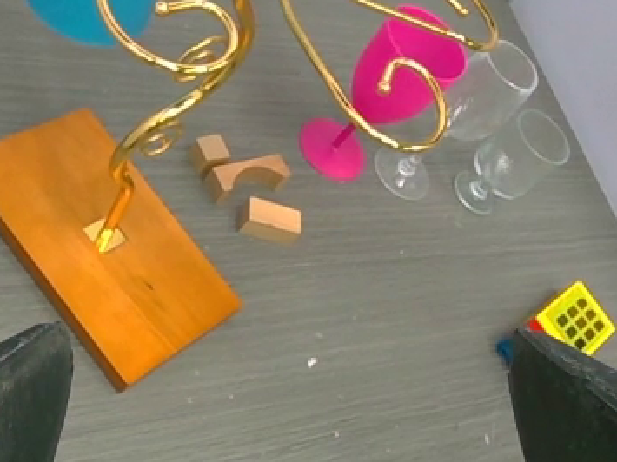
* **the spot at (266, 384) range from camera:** 23.7 inches
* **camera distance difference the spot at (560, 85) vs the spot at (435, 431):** 16.1 inches
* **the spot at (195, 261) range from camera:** 23.7 inches
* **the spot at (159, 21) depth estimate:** 29.3 inches
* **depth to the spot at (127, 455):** 20.4 inches
